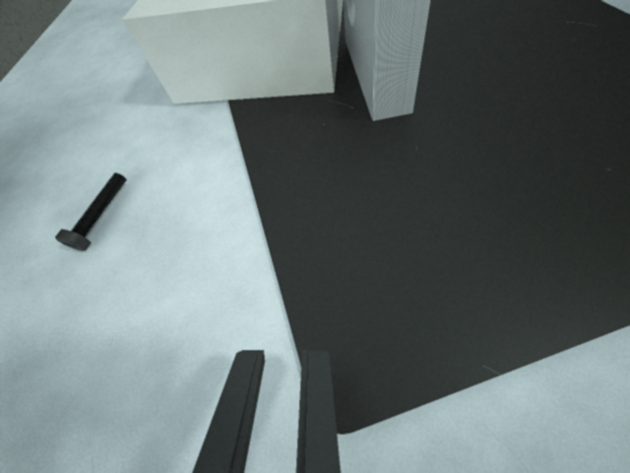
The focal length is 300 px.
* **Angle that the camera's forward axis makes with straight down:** 32 degrees
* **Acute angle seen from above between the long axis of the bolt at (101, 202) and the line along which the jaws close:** 75 degrees
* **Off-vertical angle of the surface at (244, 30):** 0 degrees
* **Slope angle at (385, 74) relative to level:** 90 degrees
